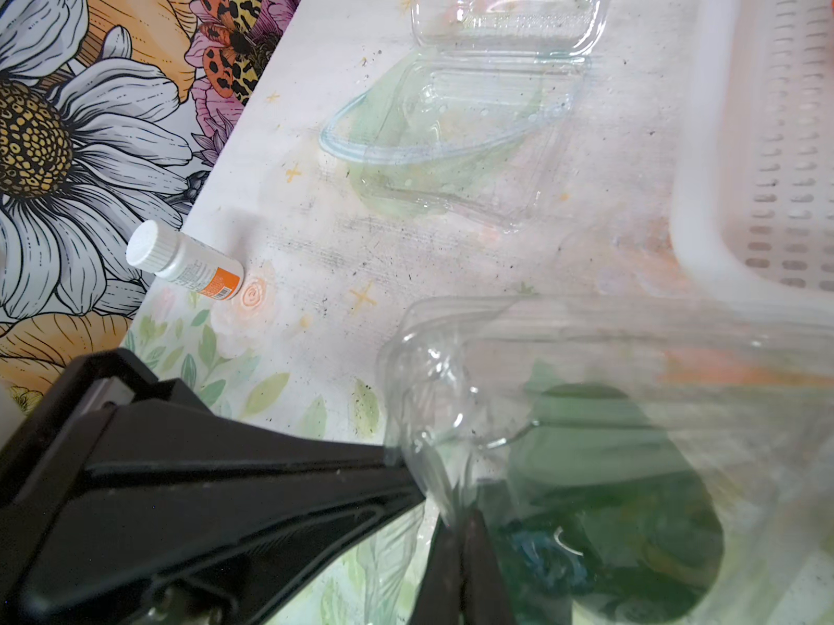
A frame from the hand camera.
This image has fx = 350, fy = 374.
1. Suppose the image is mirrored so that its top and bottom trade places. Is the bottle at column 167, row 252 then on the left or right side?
left
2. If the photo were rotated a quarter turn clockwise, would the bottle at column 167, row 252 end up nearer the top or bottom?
top
